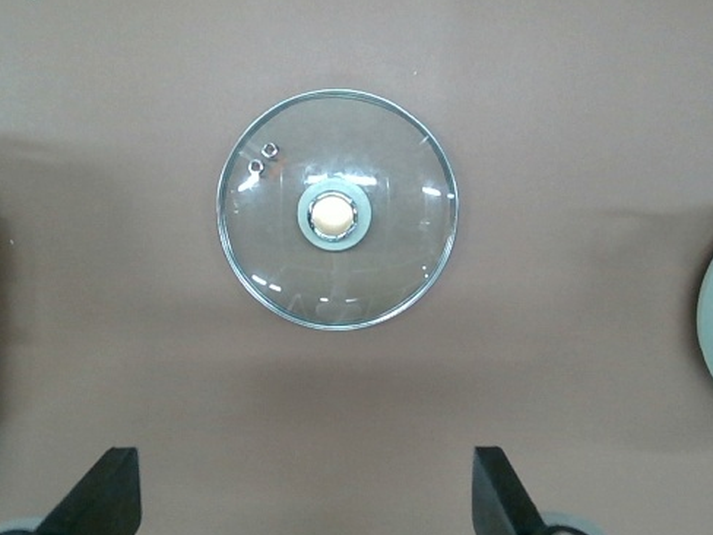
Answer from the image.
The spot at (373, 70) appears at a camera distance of 546 mm.
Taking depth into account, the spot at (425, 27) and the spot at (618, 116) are 208 mm apart.
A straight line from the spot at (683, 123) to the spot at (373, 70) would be 309 mm long.
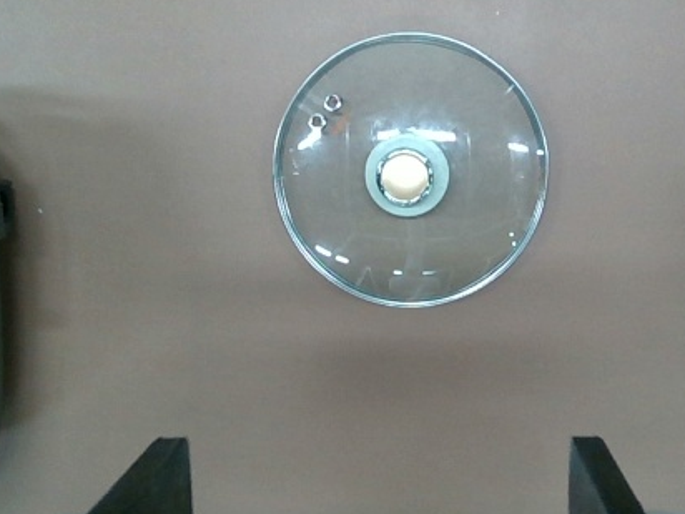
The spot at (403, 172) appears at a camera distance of 506 mm.
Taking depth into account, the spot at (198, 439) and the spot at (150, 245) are 187 mm apart.
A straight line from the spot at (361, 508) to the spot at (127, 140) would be 399 mm long.
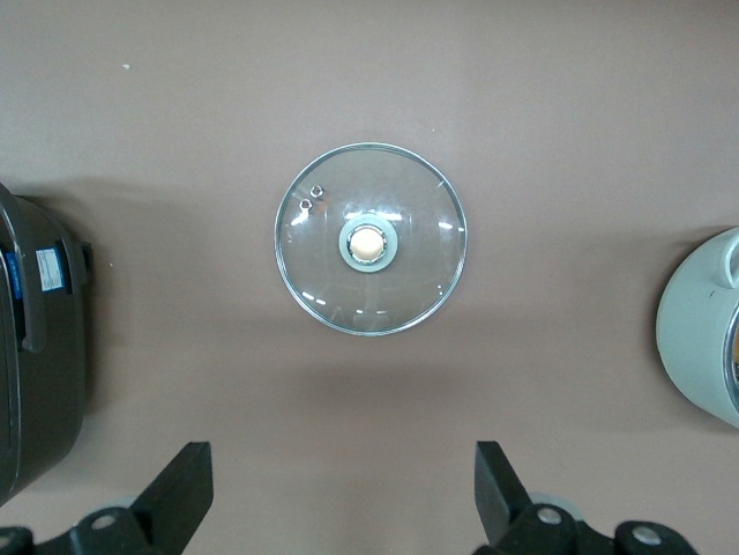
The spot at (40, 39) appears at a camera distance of 538 mm.
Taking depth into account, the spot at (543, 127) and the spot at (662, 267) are 232 mm apart.
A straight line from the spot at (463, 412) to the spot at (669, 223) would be 351 mm long.
